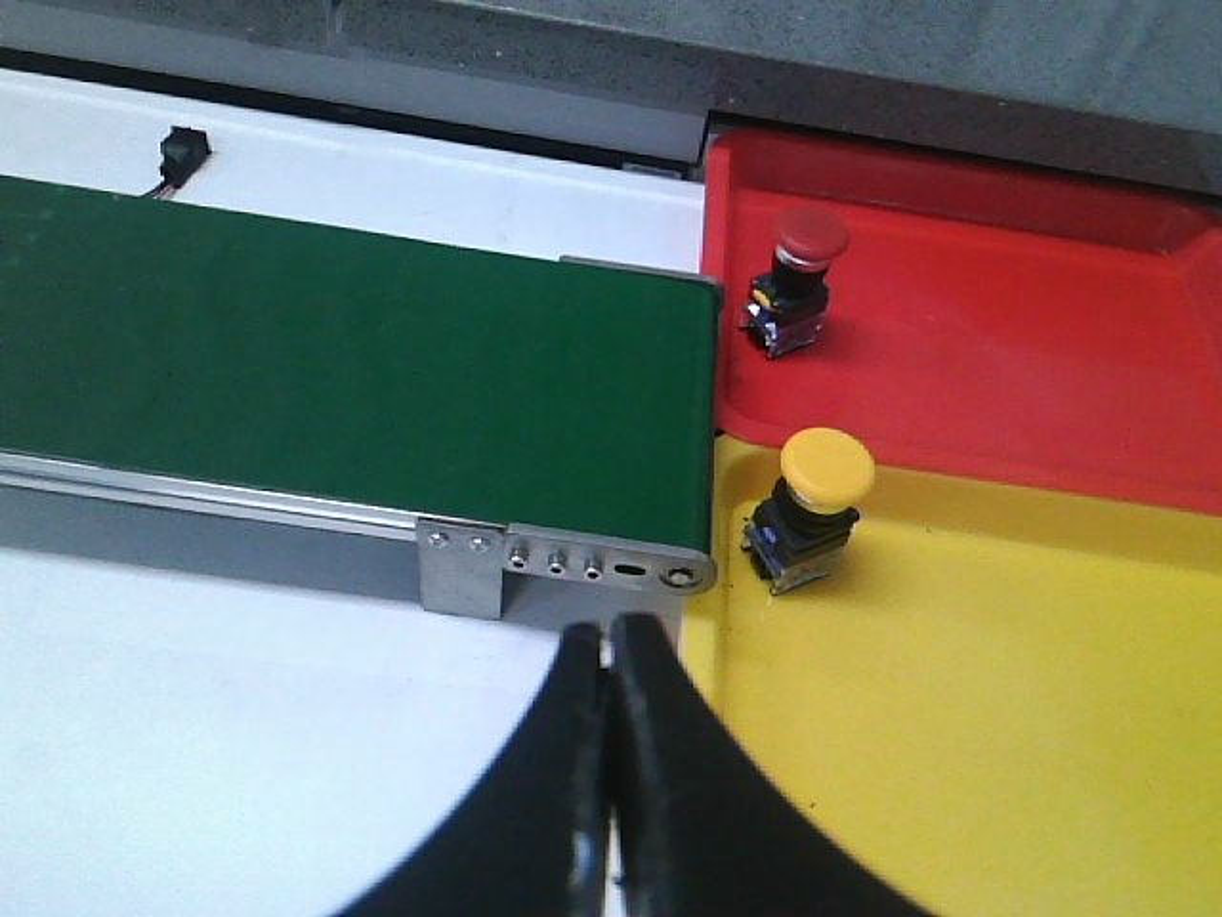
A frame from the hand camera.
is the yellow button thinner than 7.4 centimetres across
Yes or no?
yes
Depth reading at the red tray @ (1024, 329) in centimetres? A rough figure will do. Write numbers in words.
fifty-five centimetres
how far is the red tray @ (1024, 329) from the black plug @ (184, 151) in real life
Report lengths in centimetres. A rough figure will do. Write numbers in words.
fifty centimetres
